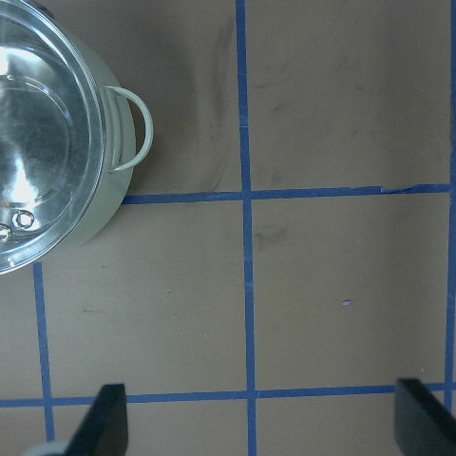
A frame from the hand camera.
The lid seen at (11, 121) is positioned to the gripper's left.
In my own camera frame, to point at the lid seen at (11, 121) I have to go up.
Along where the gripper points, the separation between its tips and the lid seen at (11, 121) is 24.6 centimeters.
